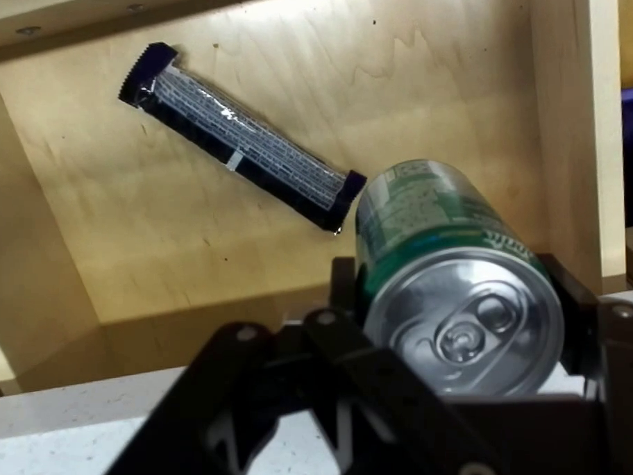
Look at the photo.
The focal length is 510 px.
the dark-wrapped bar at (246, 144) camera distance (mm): 318
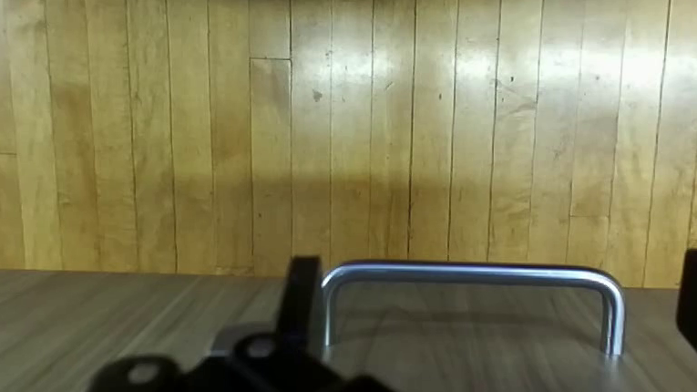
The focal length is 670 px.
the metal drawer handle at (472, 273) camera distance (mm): 221
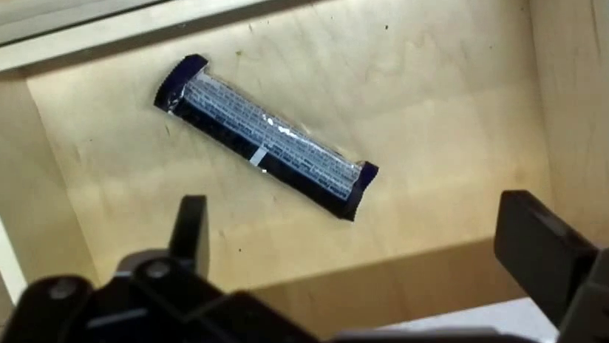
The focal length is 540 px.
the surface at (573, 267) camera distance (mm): 133
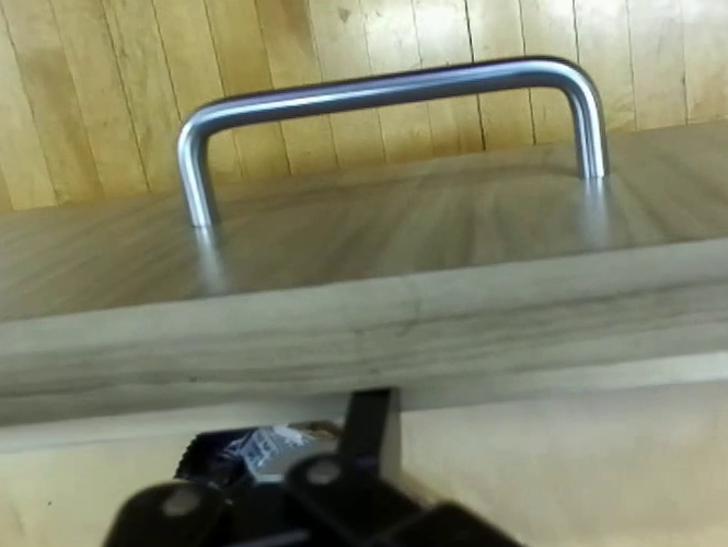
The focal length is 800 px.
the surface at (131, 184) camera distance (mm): 1014
